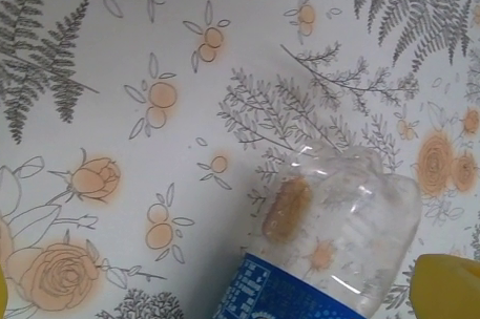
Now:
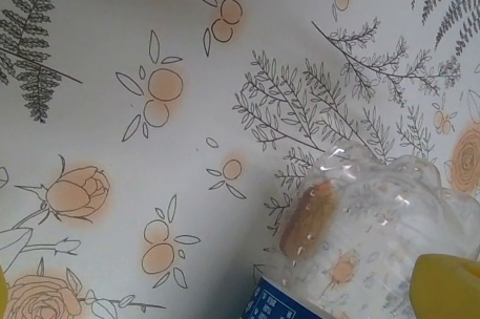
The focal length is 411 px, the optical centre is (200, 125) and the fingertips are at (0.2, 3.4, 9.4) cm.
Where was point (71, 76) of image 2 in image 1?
[91, 87]
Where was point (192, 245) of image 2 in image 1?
[188, 226]
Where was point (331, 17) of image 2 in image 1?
[297, 41]
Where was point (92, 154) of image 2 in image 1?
[107, 148]
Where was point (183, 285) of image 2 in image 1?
[180, 261]
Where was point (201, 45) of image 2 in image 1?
[190, 64]
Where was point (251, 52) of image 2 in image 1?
[231, 70]
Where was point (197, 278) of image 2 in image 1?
[193, 255]
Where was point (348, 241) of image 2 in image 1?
[321, 228]
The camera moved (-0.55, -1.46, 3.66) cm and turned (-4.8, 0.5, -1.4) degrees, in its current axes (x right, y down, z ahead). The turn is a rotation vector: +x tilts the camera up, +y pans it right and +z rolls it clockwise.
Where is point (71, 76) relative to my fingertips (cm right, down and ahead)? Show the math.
In image 1: (91, 87)
Lens distortion: small
With the camera's turn undone = (91, 87) rotated by (4.8, -0.5, 1.4) degrees = (87, 49)
Shift in y = 49 - 76 = -27 px
Pixels from centre = 49 - 125 = -76 px
Depth = (focal length × move down - pixels from centre × move ahead) / shift = (411 × (-1.46) - (-76) × 3.66) / (-27) = (-600.06 - (-278.16)) / (-27) = -321.9 / (-27) = 11.9 cm
Right of the camera = (x - centre x) × depth / focal length = (71 - 200) × 11.9 / 411 = -3.7 cm
Down from the camera = (y - centre y) × depth / focal length = (76 - 125) × 11.9 / 411 = -1.4 cm
Offset = (right, down, depth) - fingertips = (-3.7, -1.4, 11.9) - (0.2, 3.4, 9.4) = (-3.9, -4.8, 2.5) cm
Between the fingers? no
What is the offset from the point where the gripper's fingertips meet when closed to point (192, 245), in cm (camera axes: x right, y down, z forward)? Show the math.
In image 1: (188, 226)
Lens distortion: small
With the camera's turn undone = (188, 226) rotated by (4.8, -0.5, 1.4) degrees = (183, 190)
Shift in y = 190 - 245 = -55 px
Pixels from centre = 190 - 125 = 65 px
Depth = (focal length × move down - pixels from centre × move ahead) / shift = (411 × (-1.46) - 65 × 3.66) / (-55) = (-600.06 - 237.9) / (-55) = -837.96 / (-55) = 15.2 cm
Right of the camera = (x - centre x) × depth / focal length = (192 - 200) × 15.2 / 411 = -0.3 cm
Down from the camera = (y - centre y) × depth / focal length = (245 - 125) × 15.2 / 411 = 4.4 cm
Offset = (right, down, depth) - fingertips = (-0.3, 4.4, 15.2) - (0.2, 3.4, 9.4) = (-0.5, 1.0, 5.8) cm
Between the fingers? no
